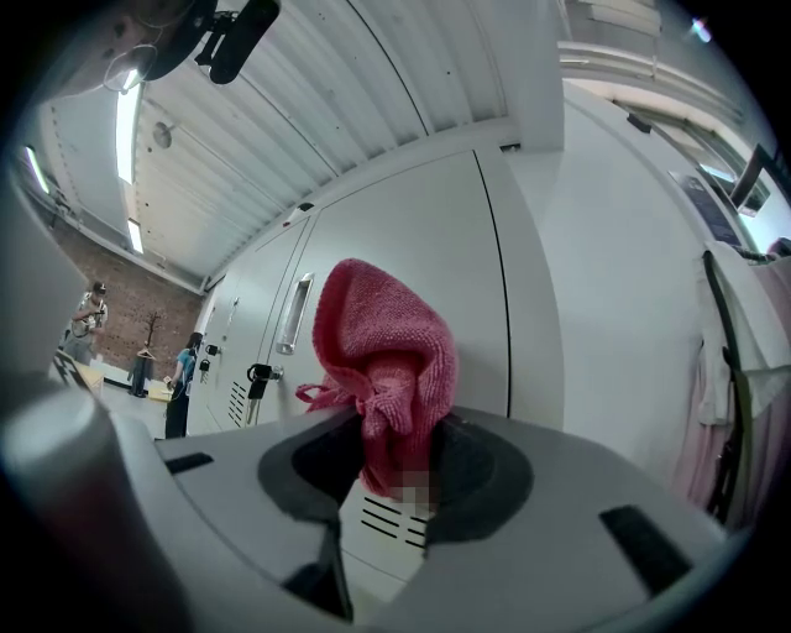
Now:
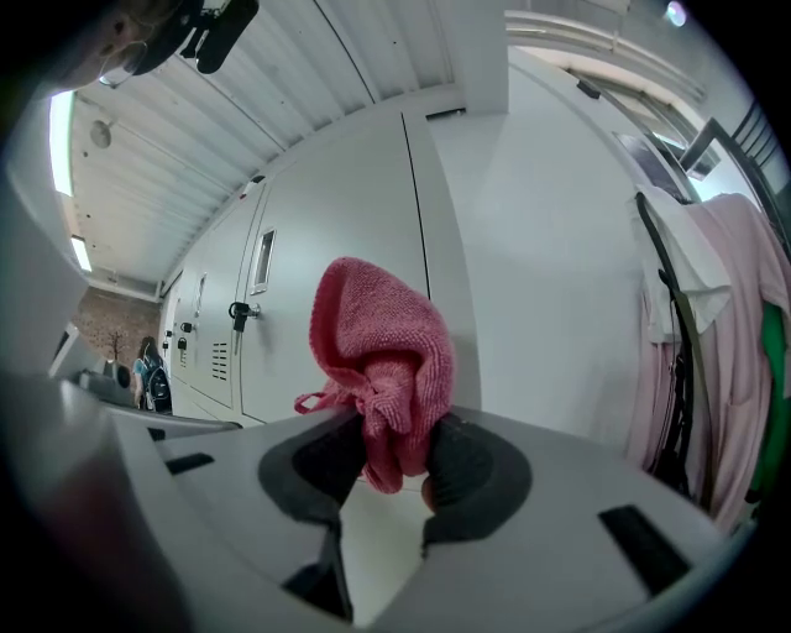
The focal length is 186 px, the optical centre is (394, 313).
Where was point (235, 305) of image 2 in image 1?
[255, 368]
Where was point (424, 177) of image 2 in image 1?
[519, 247]
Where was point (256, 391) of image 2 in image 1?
hidden
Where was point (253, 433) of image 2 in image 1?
on the gripper
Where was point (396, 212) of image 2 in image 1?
[477, 297]
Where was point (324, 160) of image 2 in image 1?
[378, 197]
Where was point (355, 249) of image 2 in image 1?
hidden
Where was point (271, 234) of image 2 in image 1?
[307, 282]
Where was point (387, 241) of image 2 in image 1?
[461, 344]
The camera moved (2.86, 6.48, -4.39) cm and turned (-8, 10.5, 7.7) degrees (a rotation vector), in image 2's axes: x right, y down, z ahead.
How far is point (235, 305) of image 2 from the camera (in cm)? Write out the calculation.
Same point in image 1: (255, 368)
Lens distortion: too large to triangulate
Estimated depth ≈ 19.1 cm
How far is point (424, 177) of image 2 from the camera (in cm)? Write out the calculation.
Same point in image 1: (519, 247)
Lens distortion: too large to triangulate
Estimated depth ≈ 16.5 cm
